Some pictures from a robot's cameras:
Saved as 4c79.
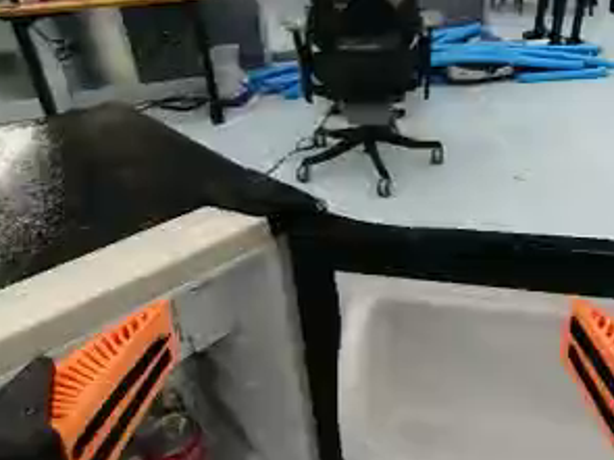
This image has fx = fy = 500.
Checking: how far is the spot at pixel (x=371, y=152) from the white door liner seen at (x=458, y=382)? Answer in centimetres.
177.4cm
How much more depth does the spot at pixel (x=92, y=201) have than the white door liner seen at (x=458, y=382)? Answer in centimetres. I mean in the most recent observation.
5.9cm
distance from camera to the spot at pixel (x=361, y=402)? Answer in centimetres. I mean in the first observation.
33.1cm
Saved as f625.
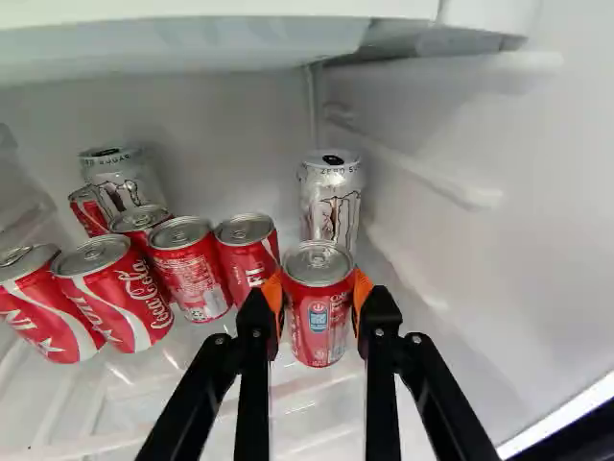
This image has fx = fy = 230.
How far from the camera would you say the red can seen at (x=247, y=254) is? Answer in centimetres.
19.3cm
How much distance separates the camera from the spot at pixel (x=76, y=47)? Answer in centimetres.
7.2cm
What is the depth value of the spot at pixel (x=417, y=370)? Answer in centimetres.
11.1cm
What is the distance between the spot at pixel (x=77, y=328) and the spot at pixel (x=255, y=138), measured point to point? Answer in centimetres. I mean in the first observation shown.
236.0cm
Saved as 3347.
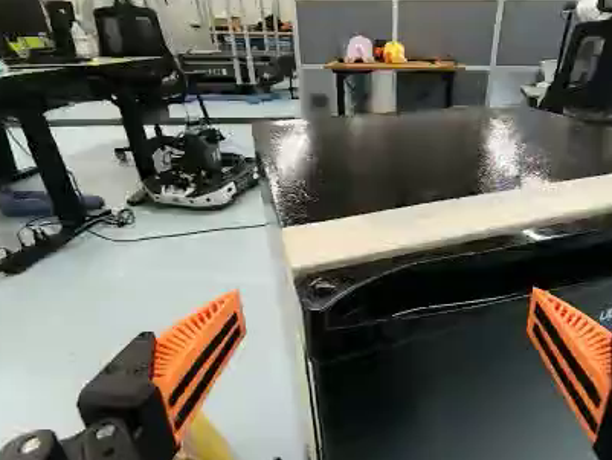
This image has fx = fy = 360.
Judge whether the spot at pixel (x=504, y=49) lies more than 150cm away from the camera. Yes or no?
yes
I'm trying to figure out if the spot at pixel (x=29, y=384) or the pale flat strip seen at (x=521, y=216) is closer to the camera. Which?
the pale flat strip seen at (x=521, y=216)
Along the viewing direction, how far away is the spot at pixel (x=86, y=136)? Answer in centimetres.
389.5cm
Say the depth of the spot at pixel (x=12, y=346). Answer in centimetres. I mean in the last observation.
135.3cm
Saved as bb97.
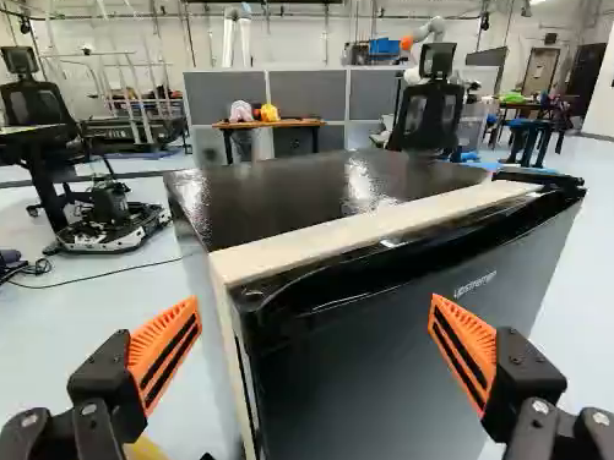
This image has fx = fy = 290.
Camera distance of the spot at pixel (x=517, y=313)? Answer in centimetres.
38.0cm
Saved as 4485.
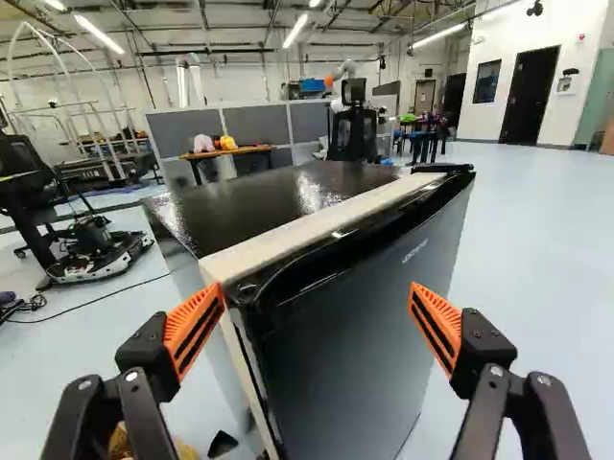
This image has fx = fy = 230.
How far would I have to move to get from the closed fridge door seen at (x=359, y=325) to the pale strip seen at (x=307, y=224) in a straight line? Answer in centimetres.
12.1cm
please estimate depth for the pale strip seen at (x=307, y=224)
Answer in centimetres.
23.1cm
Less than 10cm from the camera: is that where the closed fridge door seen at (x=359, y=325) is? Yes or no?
no
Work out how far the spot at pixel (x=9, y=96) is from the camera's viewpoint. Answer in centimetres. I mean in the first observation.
310.7cm
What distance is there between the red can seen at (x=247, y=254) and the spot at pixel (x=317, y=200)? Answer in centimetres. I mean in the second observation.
7.8cm
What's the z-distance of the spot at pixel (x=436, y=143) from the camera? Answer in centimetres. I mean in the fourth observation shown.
185.2cm
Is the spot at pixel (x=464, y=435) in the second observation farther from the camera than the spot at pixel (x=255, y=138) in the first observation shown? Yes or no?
no
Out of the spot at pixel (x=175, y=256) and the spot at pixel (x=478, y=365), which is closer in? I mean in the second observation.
the spot at pixel (x=478, y=365)
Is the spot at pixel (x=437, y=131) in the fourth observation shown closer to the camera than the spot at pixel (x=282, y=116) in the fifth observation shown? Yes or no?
yes
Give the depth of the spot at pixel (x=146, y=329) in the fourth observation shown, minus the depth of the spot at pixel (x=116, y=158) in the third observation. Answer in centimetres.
-304.0cm
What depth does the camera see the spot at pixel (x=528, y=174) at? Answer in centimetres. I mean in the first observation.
198.6cm
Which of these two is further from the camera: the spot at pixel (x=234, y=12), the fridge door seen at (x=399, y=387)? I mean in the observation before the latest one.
the spot at pixel (x=234, y=12)
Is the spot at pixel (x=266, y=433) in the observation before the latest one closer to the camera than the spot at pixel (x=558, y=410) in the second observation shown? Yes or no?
no
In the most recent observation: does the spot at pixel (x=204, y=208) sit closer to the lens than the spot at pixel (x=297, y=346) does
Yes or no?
no
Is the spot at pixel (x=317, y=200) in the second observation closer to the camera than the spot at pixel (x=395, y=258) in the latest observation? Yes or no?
yes
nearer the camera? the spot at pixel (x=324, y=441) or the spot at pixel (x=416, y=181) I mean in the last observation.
the spot at pixel (x=324, y=441)
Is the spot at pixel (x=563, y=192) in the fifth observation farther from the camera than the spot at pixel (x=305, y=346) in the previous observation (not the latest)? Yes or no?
yes
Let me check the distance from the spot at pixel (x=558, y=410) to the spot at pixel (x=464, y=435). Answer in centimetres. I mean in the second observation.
9.8cm
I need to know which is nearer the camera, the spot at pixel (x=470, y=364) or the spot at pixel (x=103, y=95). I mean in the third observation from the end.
the spot at pixel (x=470, y=364)
